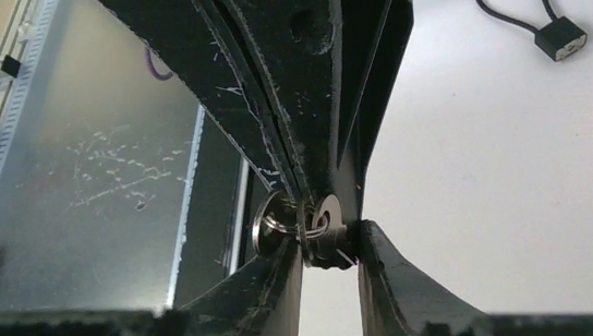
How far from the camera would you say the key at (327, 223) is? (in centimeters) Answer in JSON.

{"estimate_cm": 12.4}

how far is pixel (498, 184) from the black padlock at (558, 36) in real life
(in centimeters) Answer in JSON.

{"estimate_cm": 14.8}

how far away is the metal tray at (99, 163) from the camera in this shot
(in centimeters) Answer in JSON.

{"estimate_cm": 62.8}

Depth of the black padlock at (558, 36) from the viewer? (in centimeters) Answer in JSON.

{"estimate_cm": 41.2}

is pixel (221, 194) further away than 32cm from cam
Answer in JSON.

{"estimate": true}

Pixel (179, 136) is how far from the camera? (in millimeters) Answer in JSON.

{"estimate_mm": 586}

